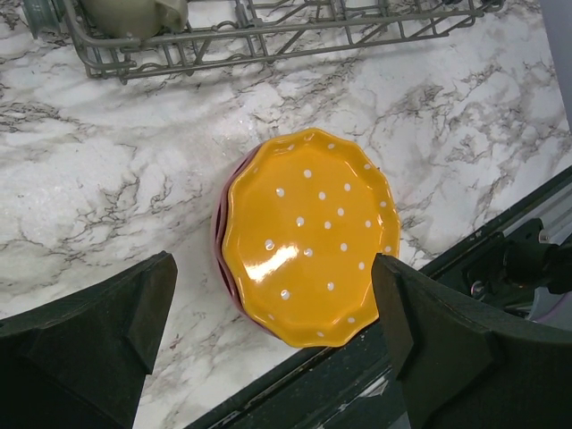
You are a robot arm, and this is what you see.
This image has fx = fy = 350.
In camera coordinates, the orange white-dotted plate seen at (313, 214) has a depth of 12.9 inches.
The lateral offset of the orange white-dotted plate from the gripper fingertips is 1.2 inches to the right.
